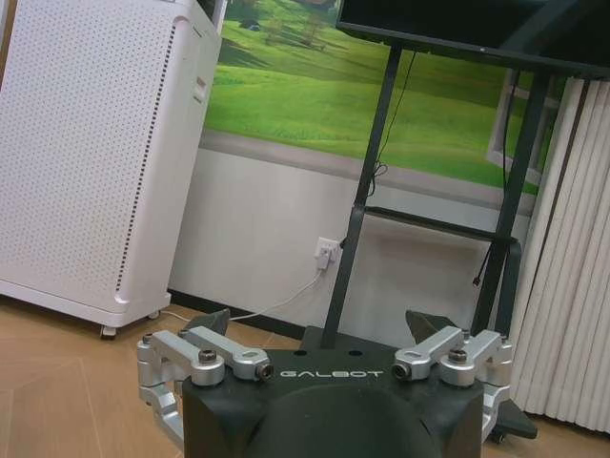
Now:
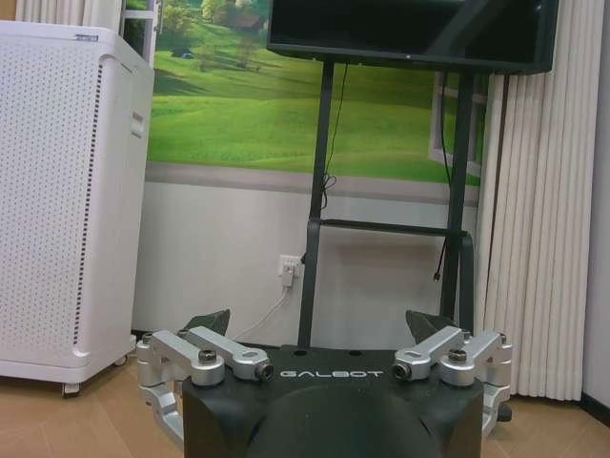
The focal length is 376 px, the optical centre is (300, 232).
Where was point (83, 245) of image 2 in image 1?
[136, 199]
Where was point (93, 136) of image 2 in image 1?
[158, 95]
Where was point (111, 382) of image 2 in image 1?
[144, 332]
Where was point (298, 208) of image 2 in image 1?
[344, 193]
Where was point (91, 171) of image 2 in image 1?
[152, 128]
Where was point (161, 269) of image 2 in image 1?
[202, 234]
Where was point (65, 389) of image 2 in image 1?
[103, 331]
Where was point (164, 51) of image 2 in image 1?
[233, 20]
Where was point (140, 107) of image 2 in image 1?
[204, 73]
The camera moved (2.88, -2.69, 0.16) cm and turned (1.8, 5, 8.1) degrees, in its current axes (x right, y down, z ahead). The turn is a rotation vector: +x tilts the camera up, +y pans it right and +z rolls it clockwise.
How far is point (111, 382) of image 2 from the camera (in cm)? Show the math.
Match in image 1: (144, 332)
Lens distortion: small
Corrected for the turn = (144, 332) rotated by (-1.8, -5, -8.1) degrees = (120, 374)
Shift in x = 120 - 111 = 9 px, too small to triangulate
Depth by eye ~ 120.2 cm
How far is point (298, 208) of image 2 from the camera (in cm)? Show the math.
Match in image 1: (344, 193)
Lens distortion: small
Corrected for the turn = (344, 193) rotated by (-1.8, -5, -8.1) degrees = (306, 202)
Shift in x = 306 - 298 = 8 px, too small to triangulate
Depth by eye ~ 153.0 cm
